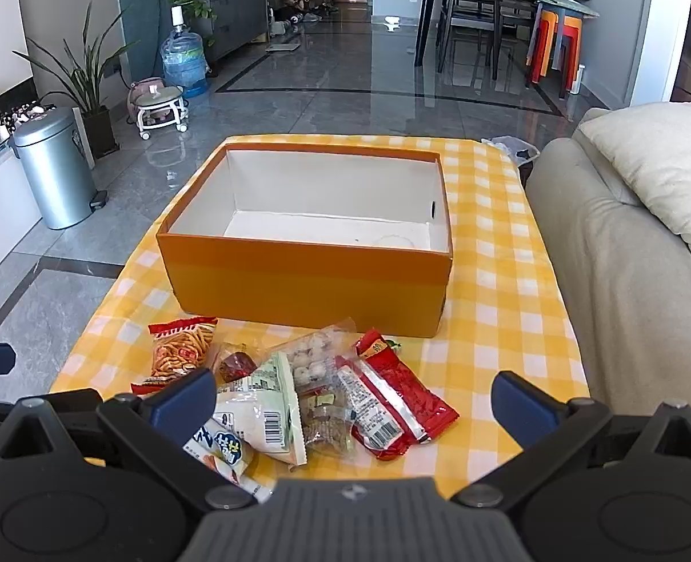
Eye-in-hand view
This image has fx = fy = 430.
> Could you figure out which of the spot at pixel (415, 7) and the spot at pixel (638, 322) is farther away?
spot at pixel (415, 7)
> Please tell me the depth of the spot at pixel (112, 241) as seen from the camera. Answer in centimeters. Digits only.
122.3
> the spot at pixel (20, 388) vs the spot at pixel (20, 84), which is further away
spot at pixel (20, 84)
> How far away does the spot at pixel (603, 193) sit from the point where this was shot? Answer in centimeters. Digits only.
71.4
> From where this photo was taken, how far away is the spot at pixel (506, 341)? Answer in centimeters. Digits only.
43.6
> Kindly provide the distance between the spot at pixel (20, 388) and the spot at pixel (415, 7). Answer in centimeters. Digits only.
475.3
